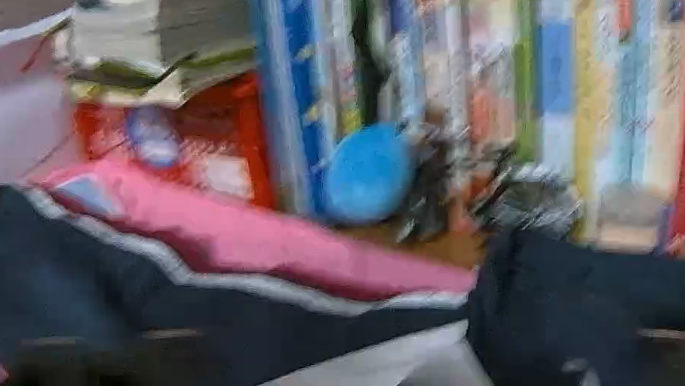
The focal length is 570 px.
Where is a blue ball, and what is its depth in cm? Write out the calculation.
Location: (369, 173)
Edges: (364, 128), (372, 222)
Size in the image = sqrt((372 - 364)**2 + (222 - 128)**2) = 94 px
True size ~ 7.1 cm
Depth = focal length * true size / size in the image = 570 * 7.1 / 94 = 43.1 cm
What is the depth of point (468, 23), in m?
0.40
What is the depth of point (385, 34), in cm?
42.4
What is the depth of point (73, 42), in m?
0.50
